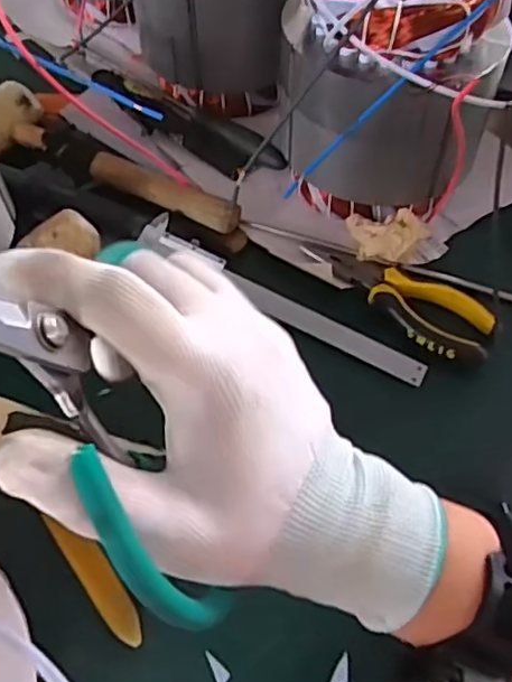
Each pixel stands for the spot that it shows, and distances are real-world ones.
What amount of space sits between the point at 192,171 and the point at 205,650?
0.367 m

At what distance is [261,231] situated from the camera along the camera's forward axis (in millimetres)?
516

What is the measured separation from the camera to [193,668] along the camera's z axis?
0.363 meters

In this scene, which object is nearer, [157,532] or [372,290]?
[157,532]

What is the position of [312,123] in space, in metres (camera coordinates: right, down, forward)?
(0.040, -0.156, 0.464)

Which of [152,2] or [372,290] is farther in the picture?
[152,2]

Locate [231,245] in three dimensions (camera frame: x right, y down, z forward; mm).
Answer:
(-19, -73, 503)

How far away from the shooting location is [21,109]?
0.560 metres

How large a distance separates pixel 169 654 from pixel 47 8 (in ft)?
2.070

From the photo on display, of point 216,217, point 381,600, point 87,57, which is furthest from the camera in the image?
point 87,57

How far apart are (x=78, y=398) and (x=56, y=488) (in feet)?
0.087

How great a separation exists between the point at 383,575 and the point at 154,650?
0.183 meters

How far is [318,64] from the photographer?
436mm

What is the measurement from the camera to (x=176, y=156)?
56.6cm

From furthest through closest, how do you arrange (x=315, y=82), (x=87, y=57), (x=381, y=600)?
(x=87, y=57) → (x=315, y=82) → (x=381, y=600)

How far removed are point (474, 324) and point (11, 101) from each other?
42.0 cm

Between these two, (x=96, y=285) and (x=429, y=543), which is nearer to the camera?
(x=96, y=285)

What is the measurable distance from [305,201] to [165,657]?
0.347 meters

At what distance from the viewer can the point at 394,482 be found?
10.20 inches

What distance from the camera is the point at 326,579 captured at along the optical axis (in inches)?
9.52

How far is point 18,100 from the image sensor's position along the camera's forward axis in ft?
1.834

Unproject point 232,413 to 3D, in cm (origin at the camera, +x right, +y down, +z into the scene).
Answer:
(-0.7, 2.3, 21.0)

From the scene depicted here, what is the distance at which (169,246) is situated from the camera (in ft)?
1.597
